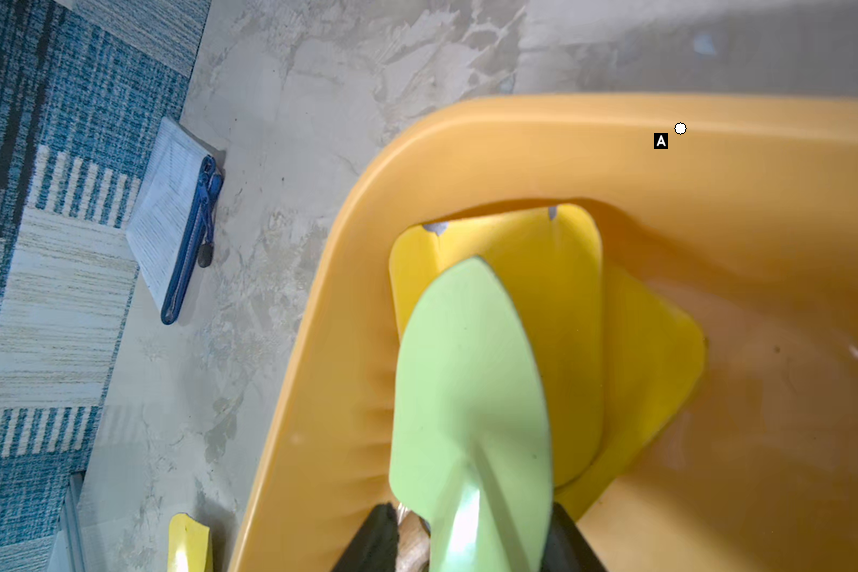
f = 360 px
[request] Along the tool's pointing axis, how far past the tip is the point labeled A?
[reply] Roughly 0.8 cm.
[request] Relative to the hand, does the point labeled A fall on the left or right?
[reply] Right.
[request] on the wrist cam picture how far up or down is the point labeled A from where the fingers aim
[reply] Up by 8.7 cm.
